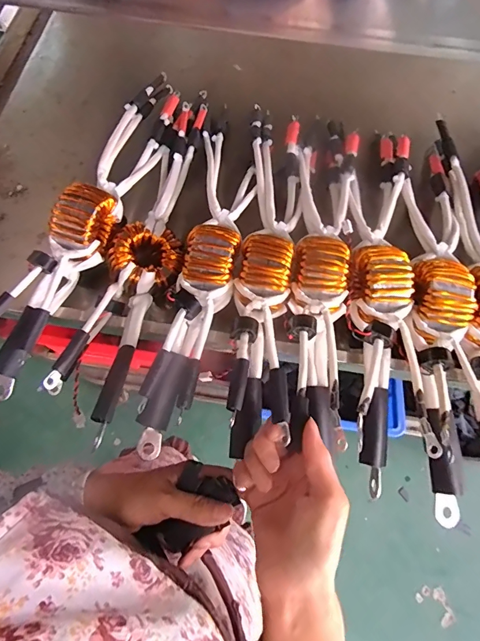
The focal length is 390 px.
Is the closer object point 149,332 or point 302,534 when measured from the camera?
point 302,534

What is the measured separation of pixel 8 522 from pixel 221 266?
24.5cm

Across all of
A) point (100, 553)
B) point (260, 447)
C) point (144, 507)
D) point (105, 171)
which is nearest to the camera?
point (100, 553)

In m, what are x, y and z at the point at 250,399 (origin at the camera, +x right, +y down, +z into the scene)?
(0.009, 0.070, 0.366)

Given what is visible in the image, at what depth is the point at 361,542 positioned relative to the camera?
4.075ft

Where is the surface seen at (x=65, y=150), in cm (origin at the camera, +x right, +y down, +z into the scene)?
(-23.5, -23.0, 48.9)

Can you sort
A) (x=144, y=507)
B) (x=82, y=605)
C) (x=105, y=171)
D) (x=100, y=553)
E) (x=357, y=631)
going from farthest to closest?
1. (x=357, y=631)
2. (x=105, y=171)
3. (x=144, y=507)
4. (x=100, y=553)
5. (x=82, y=605)

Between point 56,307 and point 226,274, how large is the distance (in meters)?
0.184

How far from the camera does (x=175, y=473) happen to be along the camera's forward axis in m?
0.367

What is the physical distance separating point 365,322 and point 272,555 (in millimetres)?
211

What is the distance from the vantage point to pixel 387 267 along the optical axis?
36.7 centimetres

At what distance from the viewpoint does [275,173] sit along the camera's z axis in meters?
0.450

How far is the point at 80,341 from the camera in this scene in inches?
13.75

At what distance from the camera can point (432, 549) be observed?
4.031 ft

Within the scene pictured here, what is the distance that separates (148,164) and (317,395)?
32.4cm

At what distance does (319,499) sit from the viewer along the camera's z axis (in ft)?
0.935

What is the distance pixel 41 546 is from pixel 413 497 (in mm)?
1242

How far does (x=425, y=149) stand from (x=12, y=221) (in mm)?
562

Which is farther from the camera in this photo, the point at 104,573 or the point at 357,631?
the point at 357,631

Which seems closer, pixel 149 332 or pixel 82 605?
pixel 82 605

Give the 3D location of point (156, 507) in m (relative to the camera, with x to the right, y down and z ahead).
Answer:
(-0.072, 0.156, 0.348)

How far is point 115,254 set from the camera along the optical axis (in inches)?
15.29

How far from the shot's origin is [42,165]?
48.4cm
